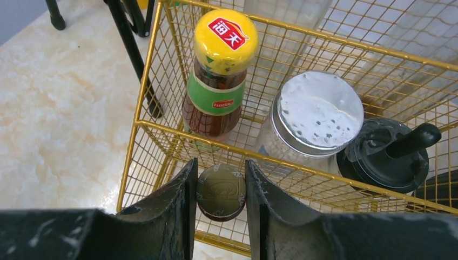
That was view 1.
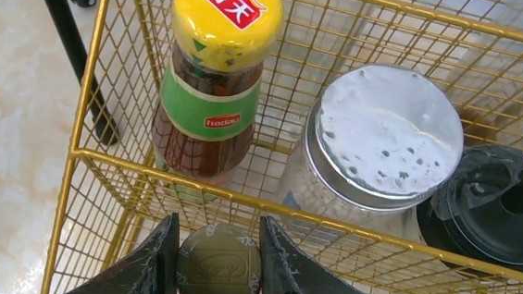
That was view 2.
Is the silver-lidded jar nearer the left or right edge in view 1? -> right
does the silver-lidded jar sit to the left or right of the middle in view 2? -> right
